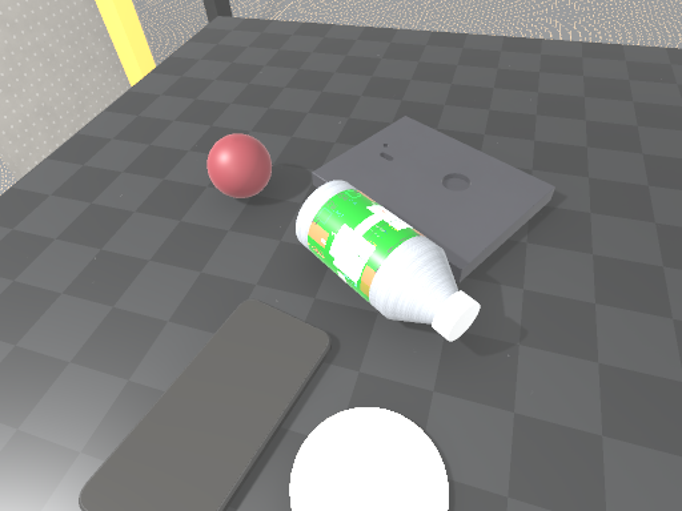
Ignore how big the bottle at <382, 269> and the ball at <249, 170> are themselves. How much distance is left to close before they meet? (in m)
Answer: 0.08
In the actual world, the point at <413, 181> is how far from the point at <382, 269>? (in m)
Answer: 0.14
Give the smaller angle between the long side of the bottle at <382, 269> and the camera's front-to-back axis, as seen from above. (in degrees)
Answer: 37
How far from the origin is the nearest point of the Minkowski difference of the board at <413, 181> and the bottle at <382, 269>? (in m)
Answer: 0.01
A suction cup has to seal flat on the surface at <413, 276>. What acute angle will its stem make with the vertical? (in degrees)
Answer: 39
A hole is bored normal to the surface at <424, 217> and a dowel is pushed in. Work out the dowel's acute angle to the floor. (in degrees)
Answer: 90
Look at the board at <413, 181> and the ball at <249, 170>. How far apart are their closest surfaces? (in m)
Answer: 0.04
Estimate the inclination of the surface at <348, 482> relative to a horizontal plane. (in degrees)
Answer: 0
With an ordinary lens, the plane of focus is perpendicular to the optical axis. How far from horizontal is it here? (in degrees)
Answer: 42
